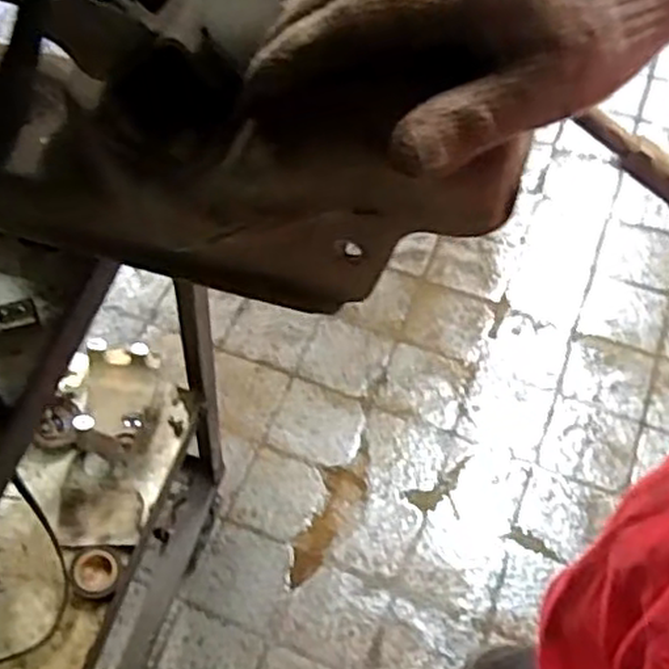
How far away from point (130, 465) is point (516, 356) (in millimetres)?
873

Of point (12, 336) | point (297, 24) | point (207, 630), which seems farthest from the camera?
point (207, 630)

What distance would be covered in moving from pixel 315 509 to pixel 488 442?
0.347 m

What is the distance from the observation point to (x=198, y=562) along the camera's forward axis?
51.33 inches

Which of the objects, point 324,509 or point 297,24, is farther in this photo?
point 324,509

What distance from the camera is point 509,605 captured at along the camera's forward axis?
4.329 feet

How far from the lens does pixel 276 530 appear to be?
1357mm

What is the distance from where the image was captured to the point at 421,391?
1525 mm

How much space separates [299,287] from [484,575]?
98.3 centimetres

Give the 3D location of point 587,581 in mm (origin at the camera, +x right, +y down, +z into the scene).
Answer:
(238, 237, 765)

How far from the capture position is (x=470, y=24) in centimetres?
32.9

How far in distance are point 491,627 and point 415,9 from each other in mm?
1169

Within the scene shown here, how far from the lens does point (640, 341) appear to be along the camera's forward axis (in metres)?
1.626

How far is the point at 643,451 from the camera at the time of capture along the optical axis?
4.883 ft

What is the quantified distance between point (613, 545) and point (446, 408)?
2.681 feet

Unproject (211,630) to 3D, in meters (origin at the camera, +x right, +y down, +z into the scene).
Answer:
(-0.201, 0.483, 1.244)

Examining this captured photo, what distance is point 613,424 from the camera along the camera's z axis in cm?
151.9

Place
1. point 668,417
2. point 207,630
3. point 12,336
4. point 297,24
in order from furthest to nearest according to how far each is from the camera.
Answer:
point 668,417
point 207,630
point 12,336
point 297,24

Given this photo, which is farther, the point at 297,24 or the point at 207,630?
the point at 207,630

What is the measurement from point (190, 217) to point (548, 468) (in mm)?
1187

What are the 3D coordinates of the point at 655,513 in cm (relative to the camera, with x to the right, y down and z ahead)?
(24.2, 13.9, 62.4)

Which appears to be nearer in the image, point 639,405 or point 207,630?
point 207,630

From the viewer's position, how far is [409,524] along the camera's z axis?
4.551 ft
